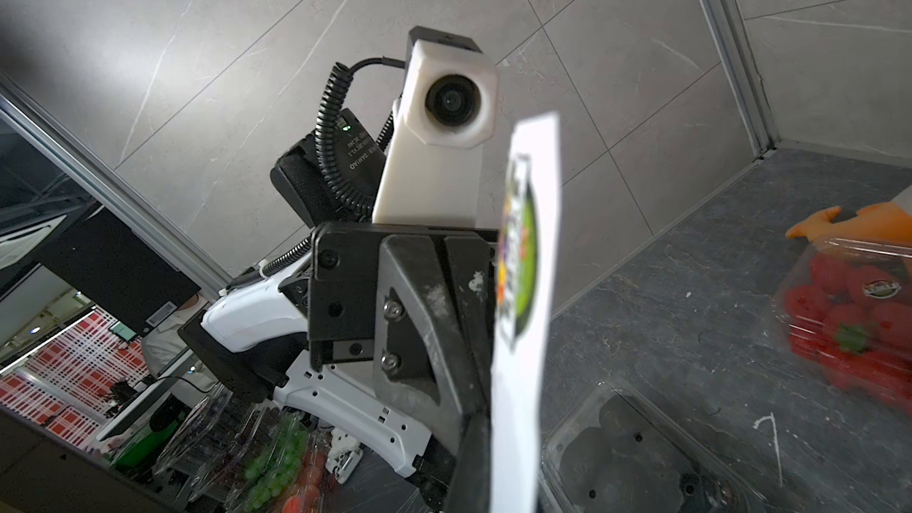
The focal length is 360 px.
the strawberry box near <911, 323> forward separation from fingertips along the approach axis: 195 millimeters.
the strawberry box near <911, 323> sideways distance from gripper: 370 millimeters right.
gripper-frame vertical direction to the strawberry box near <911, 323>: Down.
